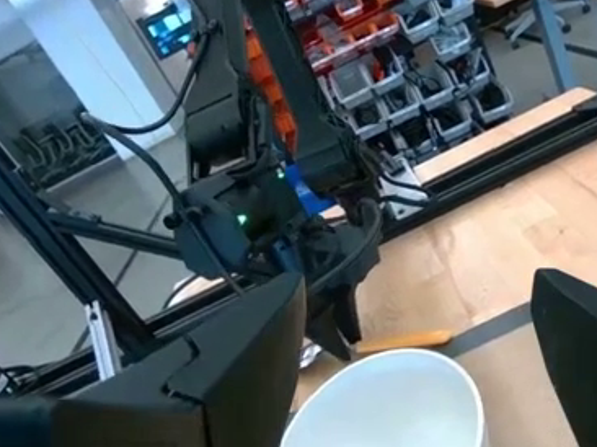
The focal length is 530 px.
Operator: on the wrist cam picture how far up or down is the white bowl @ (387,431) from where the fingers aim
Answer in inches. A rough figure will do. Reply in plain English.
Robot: Relative to where the jaws point in the wrist view, the white bowl is 10 inches down.
